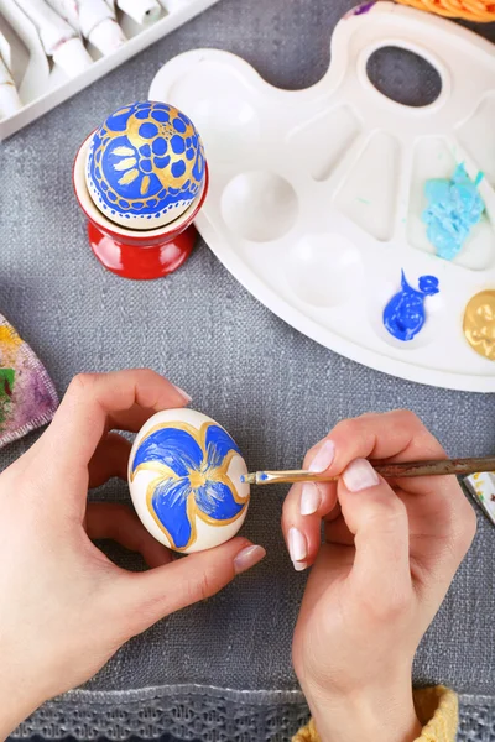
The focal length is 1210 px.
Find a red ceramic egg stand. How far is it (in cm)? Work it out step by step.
Location: (136, 241)
Opposite edges: (76, 196), (185, 260)
Size in pixels = sqrt((185 - 76)^2 + (260 - 196)^2) = 126 px
Physical size: about 5.3 cm
Distance = focal length * physical size / size in pixels = 1210 * 5.3 / 126 = 50.9 cm
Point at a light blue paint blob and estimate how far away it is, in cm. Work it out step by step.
Location: (452, 210)
Opposite edges: (443, 257), (462, 163)
Size in pixels = sqrt((462 - 443)^2 + (257 - 163)^2) = 96 px
Physical size: about 4.2 cm
Distance = focal length * physical size / size in pixels = 1210 * 4.2 / 96 = 52.9 cm
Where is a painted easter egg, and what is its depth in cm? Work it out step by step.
Location: (187, 480)
Opposite edges: (167, 409), (208, 548)
Size in pixels = sqrt((208 - 167)^2 + (548 - 409)^2) = 145 px
Physical size: about 5.2 cm
Distance = focal length * physical size / size in pixels = 1210 * 5.2 / 145 = 43.4 cm
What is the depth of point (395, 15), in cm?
54.3
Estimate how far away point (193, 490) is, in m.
0.432
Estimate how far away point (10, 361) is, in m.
0.503
